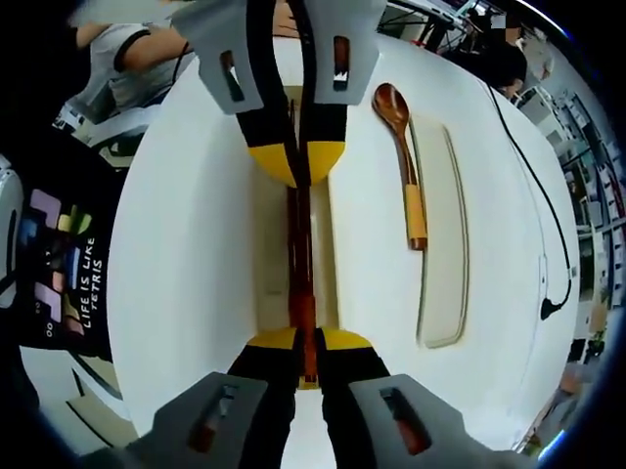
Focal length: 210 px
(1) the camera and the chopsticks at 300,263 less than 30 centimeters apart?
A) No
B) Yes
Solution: B) Yes
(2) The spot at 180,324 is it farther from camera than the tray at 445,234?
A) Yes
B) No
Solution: B) No
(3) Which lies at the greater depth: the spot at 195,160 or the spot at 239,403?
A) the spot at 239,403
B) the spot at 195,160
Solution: B) the spot at 195,160
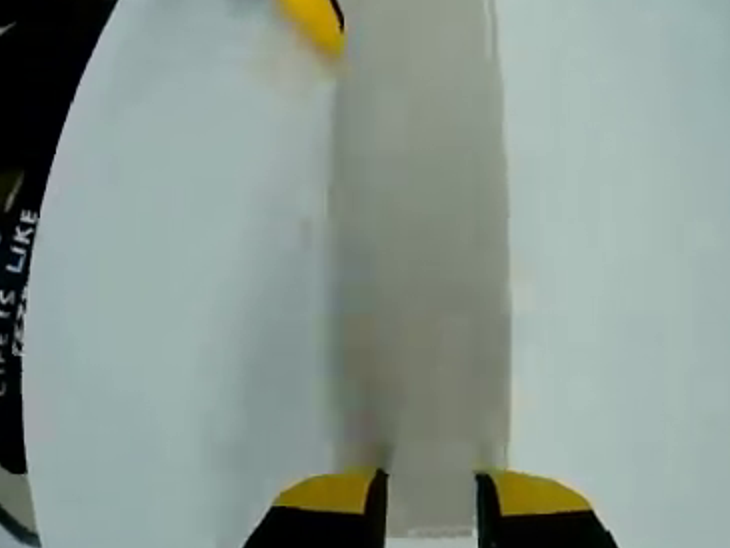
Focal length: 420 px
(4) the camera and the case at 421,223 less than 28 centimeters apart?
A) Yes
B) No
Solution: A) Yes
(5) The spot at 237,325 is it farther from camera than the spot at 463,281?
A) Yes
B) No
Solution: A) Yes
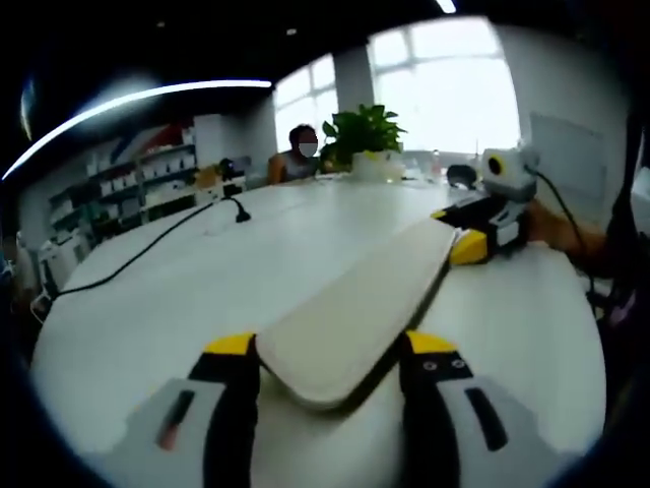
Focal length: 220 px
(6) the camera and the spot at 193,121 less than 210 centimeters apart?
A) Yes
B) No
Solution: B) No
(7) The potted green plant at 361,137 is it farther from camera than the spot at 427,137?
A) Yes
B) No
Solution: B) No
